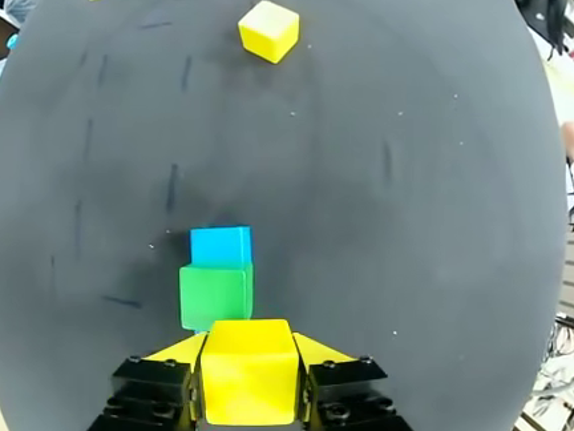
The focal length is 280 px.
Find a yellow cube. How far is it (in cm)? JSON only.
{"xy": [250, 357], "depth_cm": 8.1}
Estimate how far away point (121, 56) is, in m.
0.193
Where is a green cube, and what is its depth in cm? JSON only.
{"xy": [214, 294], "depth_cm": 12.2}
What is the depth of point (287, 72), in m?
0.175
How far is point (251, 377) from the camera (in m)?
0.080
